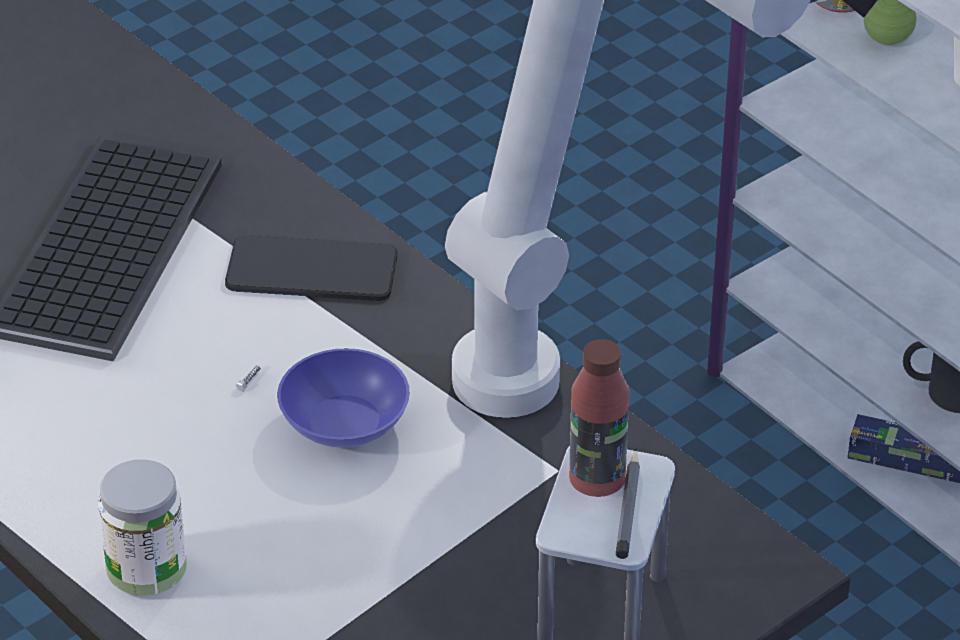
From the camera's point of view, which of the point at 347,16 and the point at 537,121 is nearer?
the point at 537,121

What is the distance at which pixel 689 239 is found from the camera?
13.895ft

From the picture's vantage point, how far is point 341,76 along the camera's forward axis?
14.818 feet

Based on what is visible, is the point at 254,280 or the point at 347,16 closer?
the point at 254,280

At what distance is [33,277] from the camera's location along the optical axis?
2.86 m

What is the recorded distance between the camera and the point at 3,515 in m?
2.65

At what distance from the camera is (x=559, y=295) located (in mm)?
4146

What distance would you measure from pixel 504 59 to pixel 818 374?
82.1 centimetres

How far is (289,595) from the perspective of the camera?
8.452 feet

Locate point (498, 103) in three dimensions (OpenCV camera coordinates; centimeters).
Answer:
(2.8, -32.3, 446.7)

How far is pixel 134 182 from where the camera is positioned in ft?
9.74

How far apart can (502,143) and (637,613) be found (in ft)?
1.41

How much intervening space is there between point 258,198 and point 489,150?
56.50 inches

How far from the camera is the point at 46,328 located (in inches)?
110.44

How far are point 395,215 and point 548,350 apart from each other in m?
1.54

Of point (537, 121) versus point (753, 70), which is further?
point (753, 70)

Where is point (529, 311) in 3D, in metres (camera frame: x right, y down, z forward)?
(0.044, -0.008, 2.688)
